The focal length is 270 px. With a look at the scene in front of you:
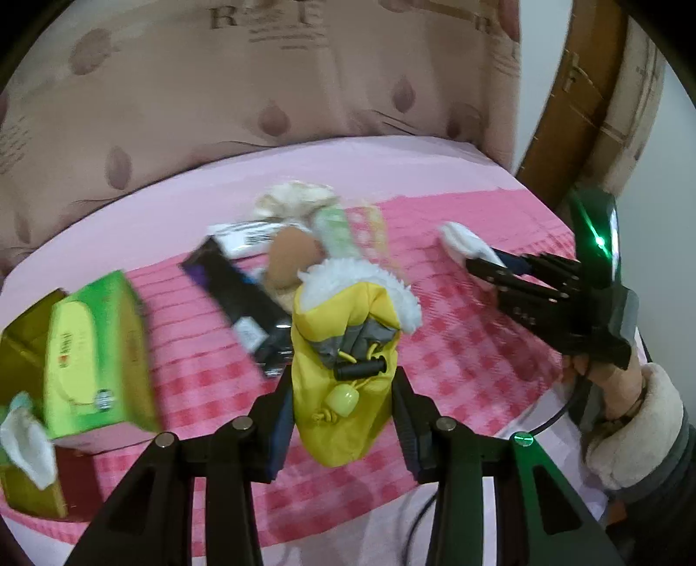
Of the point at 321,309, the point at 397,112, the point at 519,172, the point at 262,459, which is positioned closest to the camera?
the point at 262,459

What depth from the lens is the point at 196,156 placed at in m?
0.347

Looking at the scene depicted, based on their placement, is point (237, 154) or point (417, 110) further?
point (417, 110)

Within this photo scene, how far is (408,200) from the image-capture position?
1.117ft

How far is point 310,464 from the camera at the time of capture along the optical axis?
0.518ft

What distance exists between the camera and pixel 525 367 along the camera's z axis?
207mm

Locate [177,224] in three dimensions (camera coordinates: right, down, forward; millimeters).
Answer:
(-213, -96, 286)

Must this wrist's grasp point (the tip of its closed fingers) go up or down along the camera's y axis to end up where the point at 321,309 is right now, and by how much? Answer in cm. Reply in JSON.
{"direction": "up", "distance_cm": 3.1}

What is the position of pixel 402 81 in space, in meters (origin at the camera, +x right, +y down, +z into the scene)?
(0.114, -0.419, 0.378)

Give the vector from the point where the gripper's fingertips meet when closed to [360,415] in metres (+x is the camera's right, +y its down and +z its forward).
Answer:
(0.007, 0.013, -0.027)

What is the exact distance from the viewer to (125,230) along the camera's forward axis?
27.8 centimetres

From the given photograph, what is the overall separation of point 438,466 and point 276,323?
156 mm

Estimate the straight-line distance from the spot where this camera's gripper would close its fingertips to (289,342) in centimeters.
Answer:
7.2

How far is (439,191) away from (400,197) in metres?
0.077

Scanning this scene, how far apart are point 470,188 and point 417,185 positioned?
0.106 metres

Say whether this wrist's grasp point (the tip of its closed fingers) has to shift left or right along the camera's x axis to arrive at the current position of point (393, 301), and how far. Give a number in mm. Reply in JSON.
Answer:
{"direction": "right", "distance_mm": 20}

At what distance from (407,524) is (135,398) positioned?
0.206 meters

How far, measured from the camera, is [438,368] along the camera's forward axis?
0.206 metres

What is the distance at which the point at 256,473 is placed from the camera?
63mm

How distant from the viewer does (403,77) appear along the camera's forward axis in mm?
371

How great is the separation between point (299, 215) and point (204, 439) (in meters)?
0.232

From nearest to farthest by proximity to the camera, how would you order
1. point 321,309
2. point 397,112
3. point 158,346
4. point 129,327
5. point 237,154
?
1. point 321,309
2. point 129,327
3. point 158,346
4. point 237,154
5. point 397,112

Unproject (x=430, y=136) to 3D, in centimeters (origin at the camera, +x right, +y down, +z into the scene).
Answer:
(20.0, -37.5, 50.9)

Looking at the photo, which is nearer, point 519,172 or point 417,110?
point 417,110

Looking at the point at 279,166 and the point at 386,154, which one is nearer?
the point at 279,166

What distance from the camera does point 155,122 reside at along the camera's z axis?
26.4cm

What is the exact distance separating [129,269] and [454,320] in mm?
363
